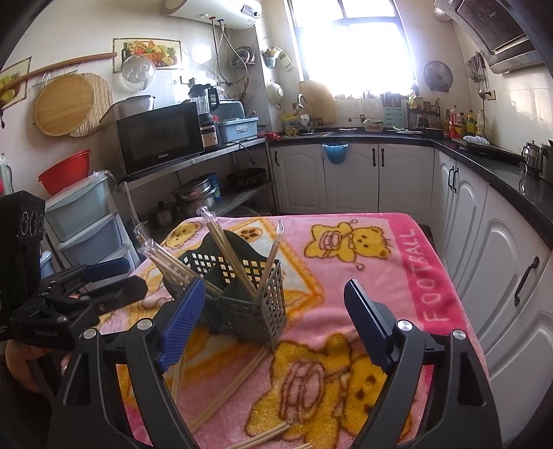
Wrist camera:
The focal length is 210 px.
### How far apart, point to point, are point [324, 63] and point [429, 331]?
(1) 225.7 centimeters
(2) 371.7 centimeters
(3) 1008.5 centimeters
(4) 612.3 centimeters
1

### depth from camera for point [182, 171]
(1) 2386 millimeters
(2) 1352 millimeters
2

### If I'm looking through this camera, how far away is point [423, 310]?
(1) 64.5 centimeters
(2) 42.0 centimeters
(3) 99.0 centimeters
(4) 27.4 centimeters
4

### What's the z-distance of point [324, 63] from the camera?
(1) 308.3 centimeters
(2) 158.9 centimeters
2

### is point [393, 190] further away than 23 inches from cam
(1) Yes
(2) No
1

